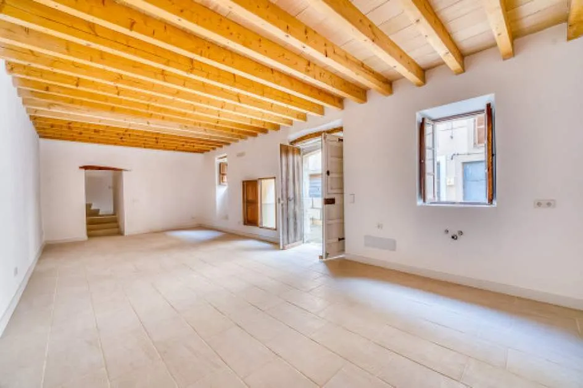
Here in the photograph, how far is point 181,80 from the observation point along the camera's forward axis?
11.0 feet

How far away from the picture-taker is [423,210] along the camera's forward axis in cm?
345

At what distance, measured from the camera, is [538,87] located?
8.54 ft

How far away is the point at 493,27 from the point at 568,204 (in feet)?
6.13

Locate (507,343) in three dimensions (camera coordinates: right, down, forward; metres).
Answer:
(1.68, 1.17, 1.93)

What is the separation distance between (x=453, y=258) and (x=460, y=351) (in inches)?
63.6

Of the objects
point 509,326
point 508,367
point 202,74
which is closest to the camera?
point 508,367

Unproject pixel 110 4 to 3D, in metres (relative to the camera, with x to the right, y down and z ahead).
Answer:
(-1.49, -1.57, 2.05)

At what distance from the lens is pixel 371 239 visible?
4016 millimetres

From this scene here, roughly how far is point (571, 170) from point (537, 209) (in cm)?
45

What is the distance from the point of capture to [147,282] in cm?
334

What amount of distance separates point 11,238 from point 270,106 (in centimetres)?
382

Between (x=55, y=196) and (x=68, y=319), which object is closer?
(x=68, y=319)

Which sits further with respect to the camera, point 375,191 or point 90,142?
point 90,142

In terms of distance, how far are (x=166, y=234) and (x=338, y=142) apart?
18.8ft

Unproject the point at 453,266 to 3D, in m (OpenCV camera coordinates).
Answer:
(2.08, 0.93, 3.19)

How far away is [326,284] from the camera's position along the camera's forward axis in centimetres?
320

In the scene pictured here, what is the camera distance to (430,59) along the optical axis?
312 cm

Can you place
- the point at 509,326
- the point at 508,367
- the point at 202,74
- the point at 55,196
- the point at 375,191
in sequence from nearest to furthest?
the point at 508,367, the point at 509,326, the point at 202,74, the point at 375,191, the point at 55,196

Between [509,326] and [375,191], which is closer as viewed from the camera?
[509,326]

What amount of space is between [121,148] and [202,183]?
8.46 feet

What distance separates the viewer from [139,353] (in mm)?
1865

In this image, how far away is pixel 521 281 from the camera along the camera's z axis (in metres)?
2.73
